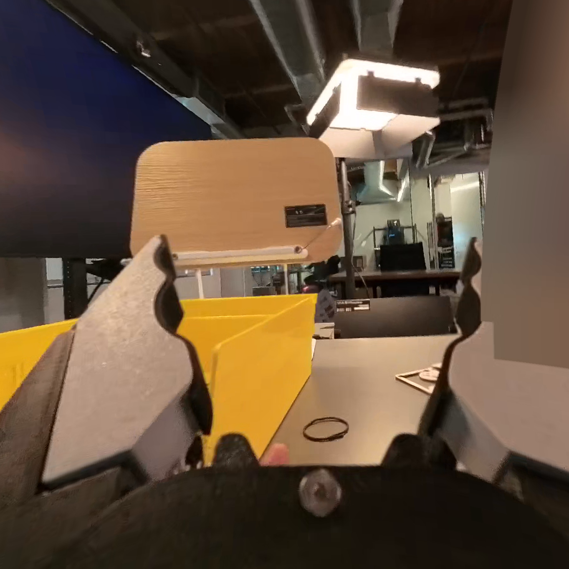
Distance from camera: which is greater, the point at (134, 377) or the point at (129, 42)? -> point at (129, 42)
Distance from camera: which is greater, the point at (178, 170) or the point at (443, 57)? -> point at (443, 57)
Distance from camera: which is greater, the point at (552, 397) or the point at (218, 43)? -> point at (218, 43)
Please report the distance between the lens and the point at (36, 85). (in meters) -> 1.3
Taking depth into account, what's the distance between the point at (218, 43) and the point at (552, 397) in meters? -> 4.4
